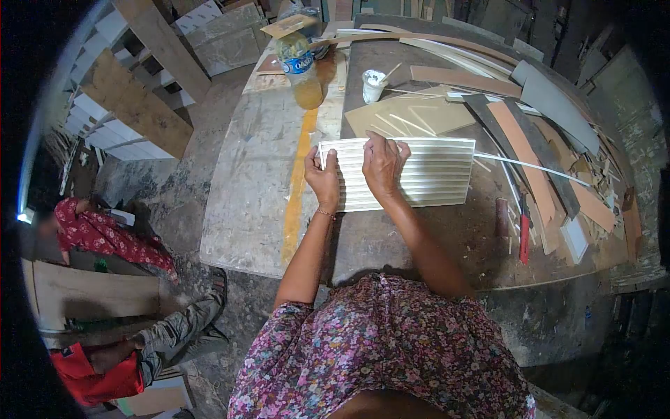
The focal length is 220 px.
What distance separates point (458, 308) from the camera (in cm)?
25.9

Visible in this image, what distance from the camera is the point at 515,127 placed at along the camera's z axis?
0.47m

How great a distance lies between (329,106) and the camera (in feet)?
2.11

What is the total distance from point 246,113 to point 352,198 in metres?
0.55

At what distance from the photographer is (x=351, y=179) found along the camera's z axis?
1.494 feet

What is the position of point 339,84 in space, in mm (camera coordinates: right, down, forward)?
(-26, -465, 650)

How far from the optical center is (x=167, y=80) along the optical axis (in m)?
1.26

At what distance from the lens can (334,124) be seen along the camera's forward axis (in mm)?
623

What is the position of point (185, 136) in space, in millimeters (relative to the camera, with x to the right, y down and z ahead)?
(-1672, -831, 1640)

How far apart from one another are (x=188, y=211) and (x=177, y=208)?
0.21 m

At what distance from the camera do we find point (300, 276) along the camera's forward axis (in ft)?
1.17

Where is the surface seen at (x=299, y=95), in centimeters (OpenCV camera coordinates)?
(-15.0, -38.3, 58.8)

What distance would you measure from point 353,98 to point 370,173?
348mm

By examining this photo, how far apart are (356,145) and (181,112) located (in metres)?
2.42

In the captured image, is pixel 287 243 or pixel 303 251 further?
pixel 287 243

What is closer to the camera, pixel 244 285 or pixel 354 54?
pixel 354 54

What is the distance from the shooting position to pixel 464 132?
0.54m

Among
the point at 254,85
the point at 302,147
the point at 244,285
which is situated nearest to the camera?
the point at 302,147

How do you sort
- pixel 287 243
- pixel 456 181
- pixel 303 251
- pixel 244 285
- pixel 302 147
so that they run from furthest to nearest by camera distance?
pixel 244 285 > pixel 302 147 > pixel 287 243 > pixel 456 181 > pixel 303 251

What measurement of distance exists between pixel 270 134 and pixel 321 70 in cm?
35.6

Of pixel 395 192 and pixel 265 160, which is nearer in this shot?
pixel 395 192

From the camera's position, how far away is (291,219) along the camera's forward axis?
56.7cm

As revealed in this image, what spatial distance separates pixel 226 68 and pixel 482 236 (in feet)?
10.11
